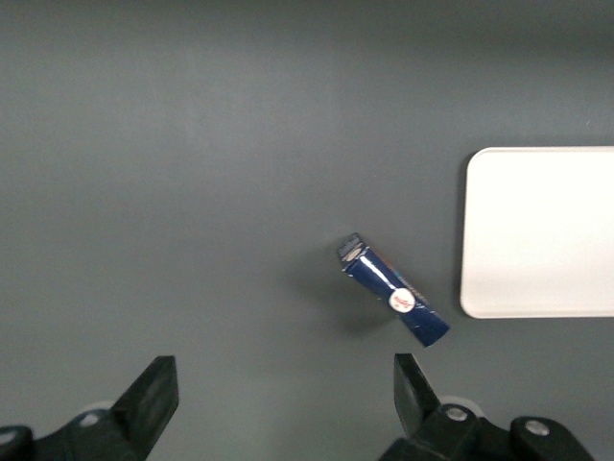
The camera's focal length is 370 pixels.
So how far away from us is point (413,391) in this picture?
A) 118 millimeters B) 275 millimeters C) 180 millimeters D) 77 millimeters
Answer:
A
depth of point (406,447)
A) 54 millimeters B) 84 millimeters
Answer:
B
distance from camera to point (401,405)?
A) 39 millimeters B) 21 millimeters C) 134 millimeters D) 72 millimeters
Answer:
C
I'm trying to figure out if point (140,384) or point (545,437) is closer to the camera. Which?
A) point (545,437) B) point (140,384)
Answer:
A
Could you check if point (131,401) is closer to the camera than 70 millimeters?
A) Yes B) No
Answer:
B
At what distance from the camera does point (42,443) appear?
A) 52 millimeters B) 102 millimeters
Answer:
B
